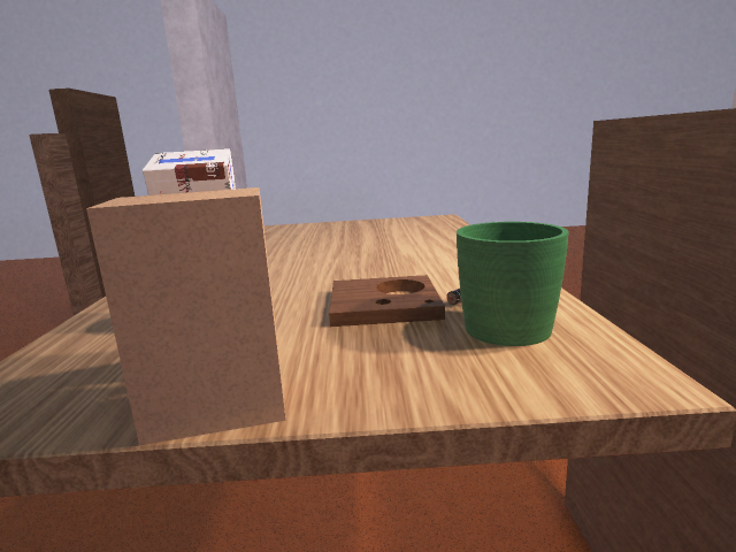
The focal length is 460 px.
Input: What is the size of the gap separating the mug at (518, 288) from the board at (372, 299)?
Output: 0.020 m
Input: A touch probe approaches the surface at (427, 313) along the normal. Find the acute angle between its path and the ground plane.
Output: 1 deg
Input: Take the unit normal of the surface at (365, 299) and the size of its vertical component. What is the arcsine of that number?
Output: 90 deg
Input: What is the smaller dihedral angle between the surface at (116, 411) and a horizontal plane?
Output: 0 deg
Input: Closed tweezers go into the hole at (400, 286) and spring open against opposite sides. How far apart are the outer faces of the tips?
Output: 0.054 m
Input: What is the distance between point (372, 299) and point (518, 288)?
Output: 0.159 m
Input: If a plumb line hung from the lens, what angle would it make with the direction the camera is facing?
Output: 74 deg
